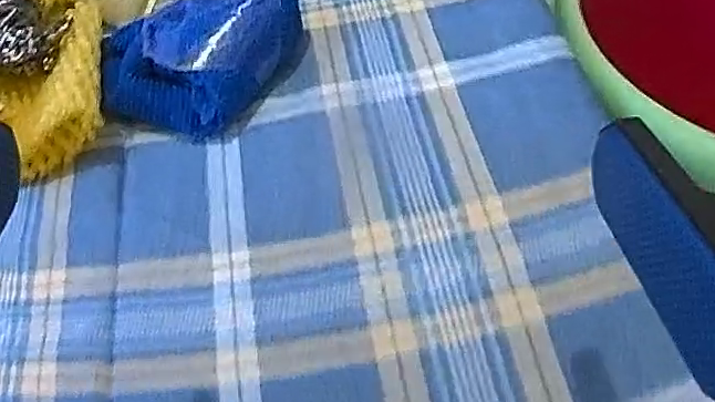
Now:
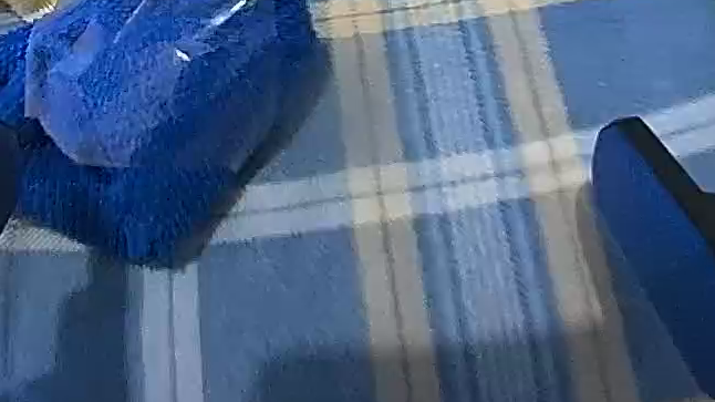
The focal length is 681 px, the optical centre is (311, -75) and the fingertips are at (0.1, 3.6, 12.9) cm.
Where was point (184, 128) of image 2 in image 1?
[234, 58]
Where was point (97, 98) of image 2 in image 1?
[187, 42]
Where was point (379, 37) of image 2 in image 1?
[336, 27]
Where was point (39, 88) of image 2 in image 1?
[151, 43]
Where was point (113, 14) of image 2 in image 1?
[194, 4]
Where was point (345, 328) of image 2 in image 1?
[324, 159]
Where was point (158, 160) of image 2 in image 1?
[219, 75]
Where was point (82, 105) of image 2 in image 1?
[178, 46]
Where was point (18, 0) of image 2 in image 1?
[126, 15]
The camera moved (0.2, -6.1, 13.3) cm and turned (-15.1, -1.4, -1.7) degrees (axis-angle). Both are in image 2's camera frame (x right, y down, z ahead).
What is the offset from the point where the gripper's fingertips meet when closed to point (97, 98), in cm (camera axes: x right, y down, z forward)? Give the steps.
Match in image 1: (187, 42)
Lens distortion: large, but it has little effect on this depth
Corrected for the turn = (187, 42) rotated by (15.1, 1.4, 1.7) degrees = (205, -142)
Disparity in y = -142 - 98 = -240 px
Pixels from centre = -142 - (-75) = -67 px
Depth = (focal length * move down - pixels from centre * move ahead) / disparity = (681 * (-6.1) - (-67) * 13.3) / (-240) = (-4154.1 - (-891.1)) / (-240) = -3263 / (-240) = 13.6 cm
Right of the camera ≈ -4.5 cm
Down from the camera ≈ 3.7 cm
From the fingertips = (right, down, depth) - fingertips = (-4.5, 3.7, 13.6) - (0.1, 3.6, 12.9) = (-4.6, 0.1, 0.7) cm
Between the fingers? maybe
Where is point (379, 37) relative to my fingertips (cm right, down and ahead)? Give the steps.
Match in image 1: (336, 27)
Lens distortion: small
Corrected for the turn = (336, 27) rotated by (15.1, 1.4, 1.7) degrees = (352, -153)
Disparity in y = -153 - 37 = -190 px
Pixels from centre = -153 - (-75) = -78 px
Depth = (focal length * move down - pixels from centre * move ahead) / disparity = (681 * (-6.1) - (-78) * 13.3) / (-190) = (-4154.1 - (-1037.4)) / (-190) = -3116.7 / (-190) = 16.4 cm
Right of the camera = (x - centre x) * depth / focal length = (379 - 311) * 16.4 / 681 = 1.6 cm
Down from the camera = (y - centre y) * depth / focal length = (37 - (-75)) * 16.4 / 681 = 2.7 cm
From the fingertips = (right, down, depth) - fingertips = (1.6, 2.7, 16.4) - (0.1, 3.6, 12.9) = (1.5, -0.9, 3.5) cm
Between the fingers? no
